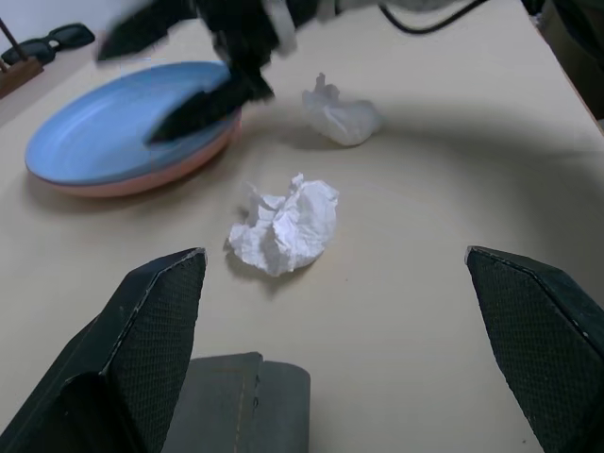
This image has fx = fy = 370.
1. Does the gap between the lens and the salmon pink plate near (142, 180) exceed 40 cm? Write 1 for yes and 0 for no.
0
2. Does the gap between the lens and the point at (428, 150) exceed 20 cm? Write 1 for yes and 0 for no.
1
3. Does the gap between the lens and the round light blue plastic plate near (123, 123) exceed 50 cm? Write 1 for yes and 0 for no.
0
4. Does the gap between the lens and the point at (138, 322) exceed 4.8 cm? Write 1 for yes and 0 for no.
1
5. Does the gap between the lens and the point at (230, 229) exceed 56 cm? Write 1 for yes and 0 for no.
0
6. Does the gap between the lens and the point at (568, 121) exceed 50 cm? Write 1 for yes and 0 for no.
0
